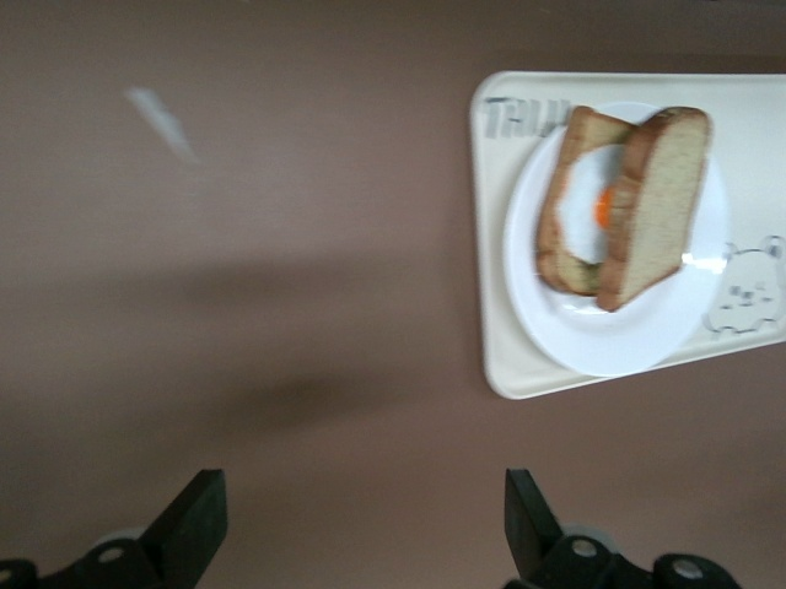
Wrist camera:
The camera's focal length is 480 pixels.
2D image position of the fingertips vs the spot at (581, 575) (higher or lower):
higher
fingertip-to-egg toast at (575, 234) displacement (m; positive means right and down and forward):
(+0.151, -0.095, +0.221)
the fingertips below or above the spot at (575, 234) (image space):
below
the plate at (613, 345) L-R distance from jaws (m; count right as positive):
+0.209
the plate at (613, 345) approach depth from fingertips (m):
0.272
